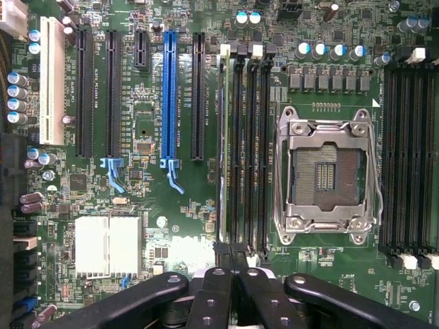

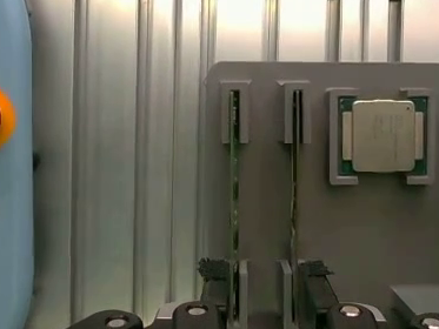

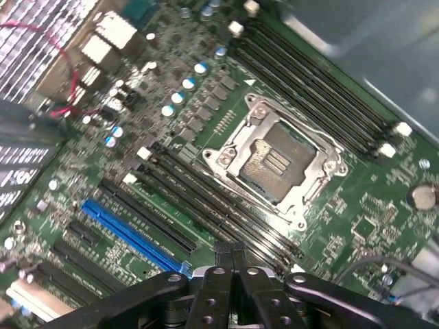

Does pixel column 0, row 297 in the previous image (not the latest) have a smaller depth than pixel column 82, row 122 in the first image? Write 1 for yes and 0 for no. 0
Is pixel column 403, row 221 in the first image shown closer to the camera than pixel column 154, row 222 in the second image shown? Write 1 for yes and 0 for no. 1
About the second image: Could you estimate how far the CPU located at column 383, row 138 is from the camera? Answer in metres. 0.270 m.
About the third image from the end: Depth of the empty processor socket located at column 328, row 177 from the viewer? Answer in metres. 0.203 m.
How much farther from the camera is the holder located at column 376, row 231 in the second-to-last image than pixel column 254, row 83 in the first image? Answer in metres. 0.090 m.
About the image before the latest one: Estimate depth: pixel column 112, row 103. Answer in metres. 0.294 m.
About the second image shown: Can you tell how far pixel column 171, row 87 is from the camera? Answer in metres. 0.293 m.
